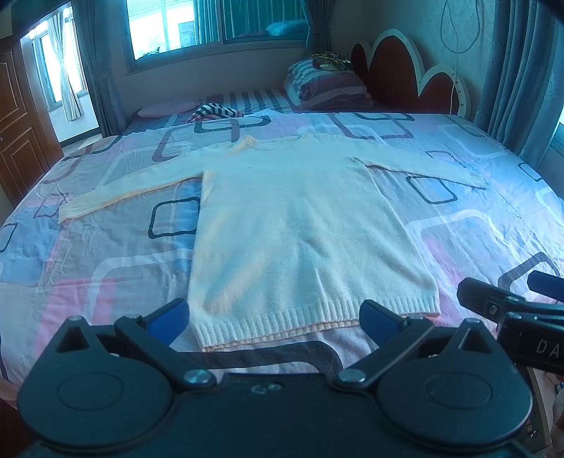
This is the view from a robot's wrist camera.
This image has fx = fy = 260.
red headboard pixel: 398,74
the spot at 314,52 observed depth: 183.2 cm.
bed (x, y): 476,239
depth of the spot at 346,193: 51.1 cm.
